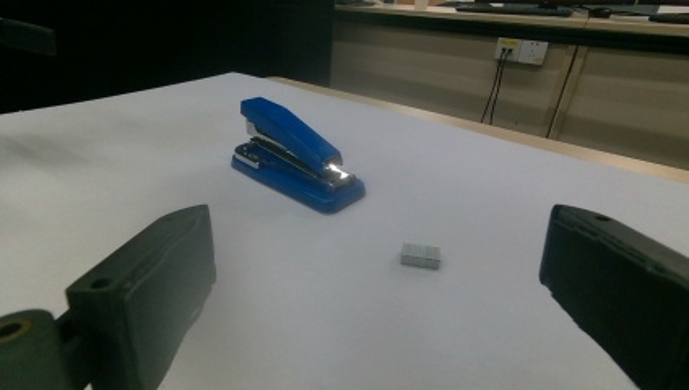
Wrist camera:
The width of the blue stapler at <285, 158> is 0.056 m.
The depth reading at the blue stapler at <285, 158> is 0.299 m.
